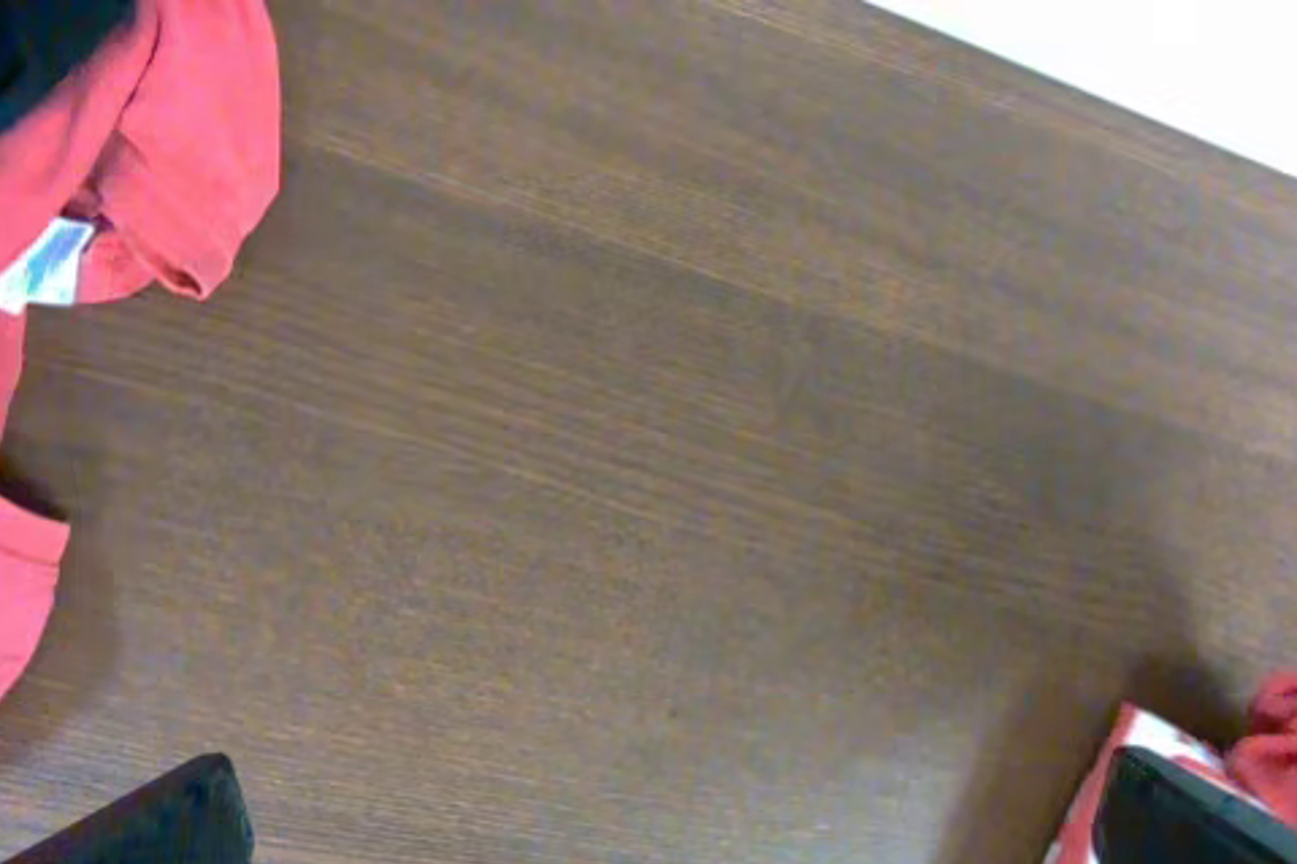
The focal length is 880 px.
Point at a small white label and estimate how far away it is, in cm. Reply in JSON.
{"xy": [36, 283], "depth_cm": 29.5}
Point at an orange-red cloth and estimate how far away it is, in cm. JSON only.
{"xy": [144, 153], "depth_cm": 28.6}
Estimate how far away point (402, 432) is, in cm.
32.7
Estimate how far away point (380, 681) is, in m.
0.316
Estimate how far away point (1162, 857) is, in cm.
8.3
